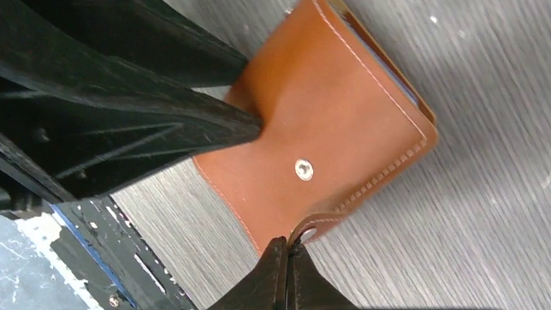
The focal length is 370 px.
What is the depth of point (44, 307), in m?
0.378
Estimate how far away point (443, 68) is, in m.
0.142
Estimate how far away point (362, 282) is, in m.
0.208
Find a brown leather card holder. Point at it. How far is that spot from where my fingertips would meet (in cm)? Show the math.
Where the fingertips would meet: pixel (287, 250), depth ≈ 14.9 cm
Brown leather card holder: pixel (348, 118), depth ≈ 13.8 cm
Forward = object depth − fingertip depth = 13.8 − 14.9 = -1.1 cm
Right of the fingertips ≈ 2.3 cm
Down from the fingertips ≈ -5.0 cm
Distance = √(forward² + right² + down²) = √((-1.1)² + 2.3² + (-5.0)²) = 5.6 cm
